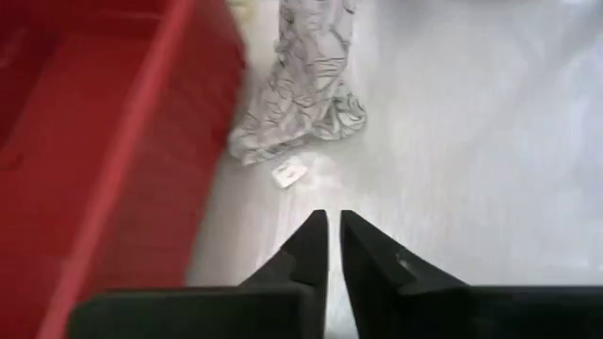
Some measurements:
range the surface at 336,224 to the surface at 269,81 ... 27 centimeters
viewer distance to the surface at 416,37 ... 52 centimeters
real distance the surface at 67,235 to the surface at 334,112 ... 44 centimeters
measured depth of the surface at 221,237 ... 46 centimeters
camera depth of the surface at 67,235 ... 45 centimeters
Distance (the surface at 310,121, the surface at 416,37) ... 24 centimeters
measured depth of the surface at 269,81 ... 52 centimeters
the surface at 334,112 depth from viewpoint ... 49 centimeters
